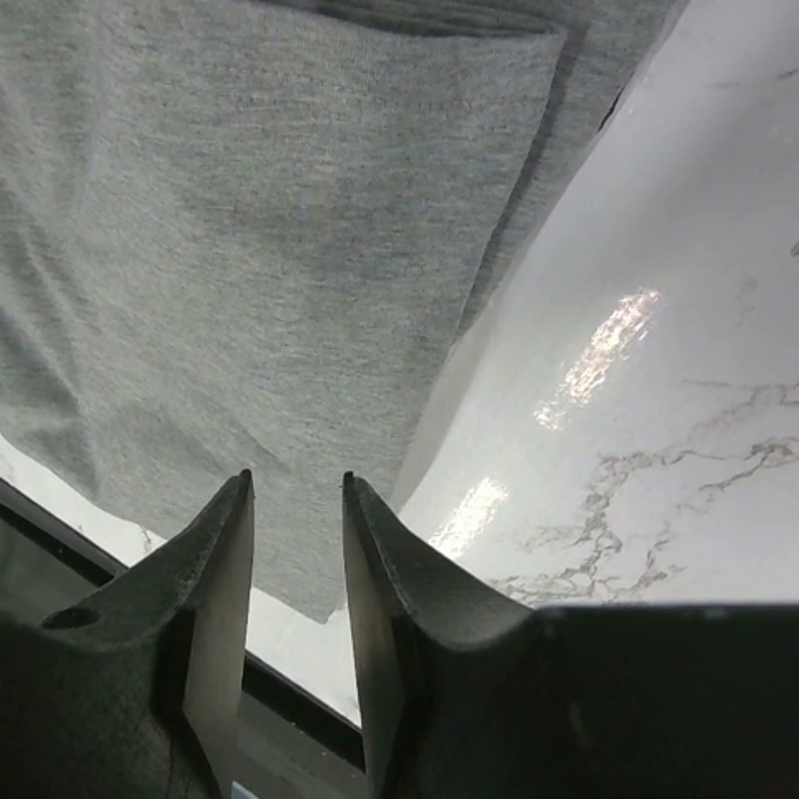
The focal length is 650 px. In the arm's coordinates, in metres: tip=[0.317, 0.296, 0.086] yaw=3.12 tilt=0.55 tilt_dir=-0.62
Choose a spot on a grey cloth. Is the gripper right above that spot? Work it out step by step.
Grey cloth: pixel (243, 200)
Spot straight below the gripper: (376, 389)
Gap right in the image ≈ -0.030 m
Gap up in the image ≈ 0.054 m
Image right, in the arm's axes = (cos(yaw), sin(yaw)) = (cos(3.12), sin(3.12)) = (-1.000, 0.022)
Image up, in the arm's axes = (-sin(yaw), cos(yaw)) = (-0.022, -1.000)
Move = gap right · image right + gap up · image up = -0.030 · (-1.000, 0.022) + 0.054 · (-0.022, -1.000) = (0.029, -0.055) m
Target = tip + move = (0.317, 0.296) + (0.029, -0.055) = (0.346, 0.241) m
Length of the move = √(0.029² + (-0.055)²) = 0.062 m
Lined up (within 0.02 m)? 0.062 ≥ 0.02, so no
